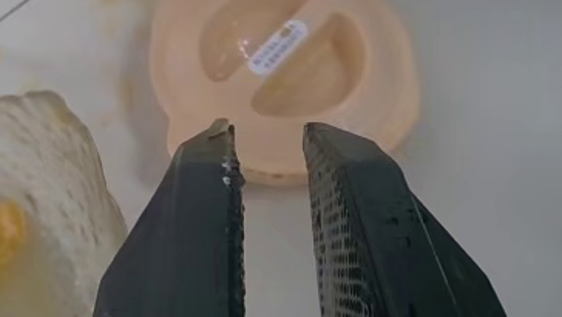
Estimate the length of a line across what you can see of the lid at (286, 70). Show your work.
Real size ≈ 12.3 cm
Edges: (154, 87), (410, 56)
Size in the image = sqrt((410 - 154)^2 + (87 - 56)^2) = 258 px
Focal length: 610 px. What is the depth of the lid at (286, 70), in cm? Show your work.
Depth = focal length * real size / size in the image = 610 * 12.3 / 258 = 29.1 cm
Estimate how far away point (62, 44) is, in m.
0.32
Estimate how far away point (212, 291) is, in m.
0.06
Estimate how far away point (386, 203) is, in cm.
7.1
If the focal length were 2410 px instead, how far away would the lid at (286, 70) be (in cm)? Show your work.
Depth = focal length * real size / size in the image = 2410 * 12.3 / 258 = 114.9 cm
